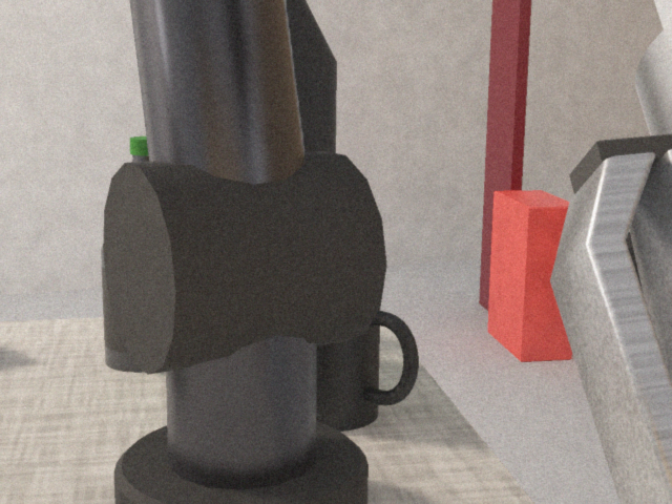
Question: Give me the range from the camera to the surface at <668, 301>. Use cm.
Answer: 21.8

Question: need distance the surface at <384, 378> to the surface at <668, 301>
Use cm.
Answer: 54.3

Question: Which is nearer in depth, the surface at <384, 378> or the surface at <128, 250>?
Answer: surface at <128, 250>

Question: Depth of the surface at <181, 24> from the viewer, in cm?
Answer: 47.2

Question: Which one's nearer, the surface at <55, 389> or the surface at <228, 229>?
Answer: surface at <228, 229>

Question: Estimate depth: the surface at <290, 259>. Use cm.
Answer: 46.5

Question: I'm wondering how far the surface at <181, 24> is from the surface at <290, 259>. Use cm.
Answer: 12.2

